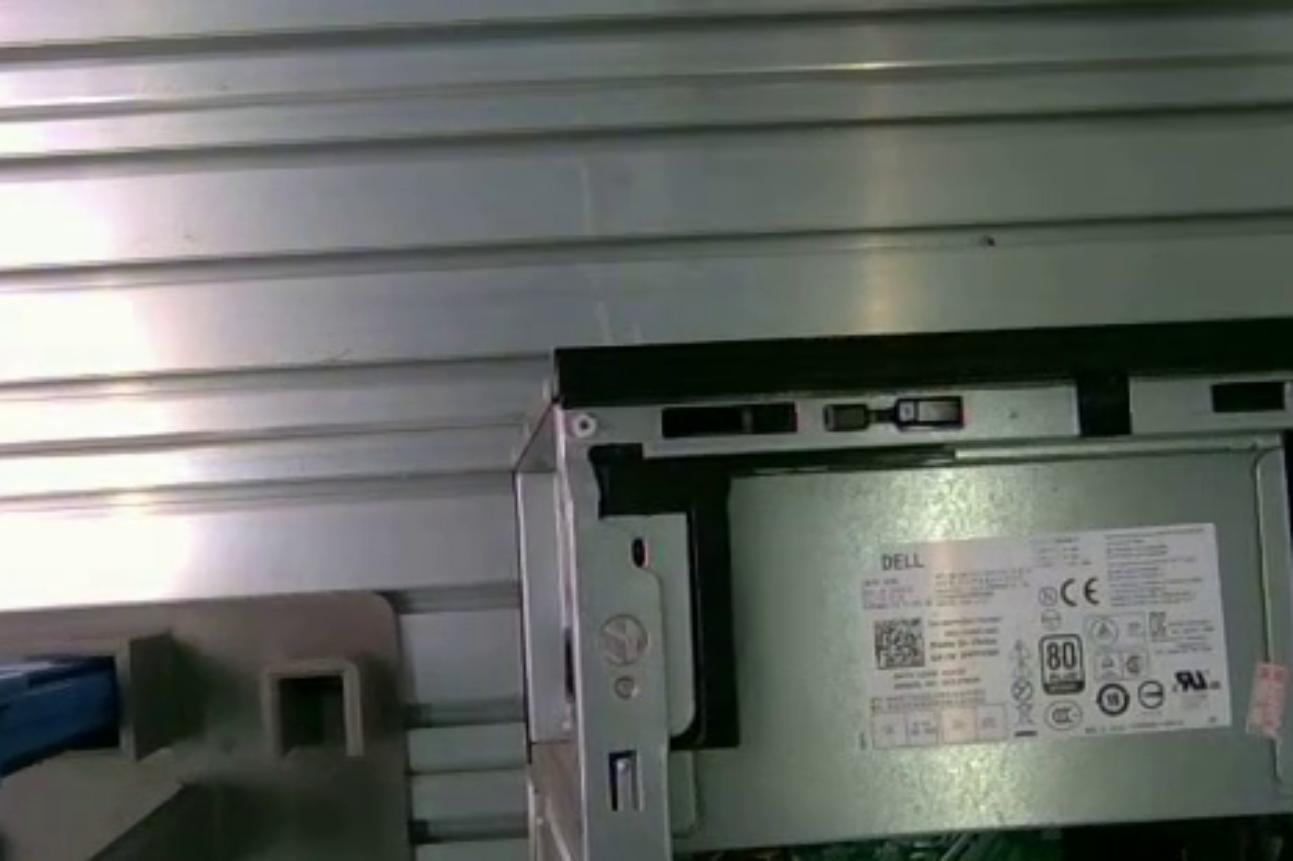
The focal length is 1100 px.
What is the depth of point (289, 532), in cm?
38.0
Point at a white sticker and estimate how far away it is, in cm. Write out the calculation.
Pixel: (1081, 632)
Edge pixels: (867, 648), (1221, 625)
Size in pixels = √((1221 − 867)² + (648 − 625)²) = 355 px
True size ≈ 7.5 cm
Distance = focal length × true size ÷ size in pixels = 1100 × 7.5 ÷ 355 = 23.2 cm
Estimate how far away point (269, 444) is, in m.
0.382
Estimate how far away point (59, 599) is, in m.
0.377
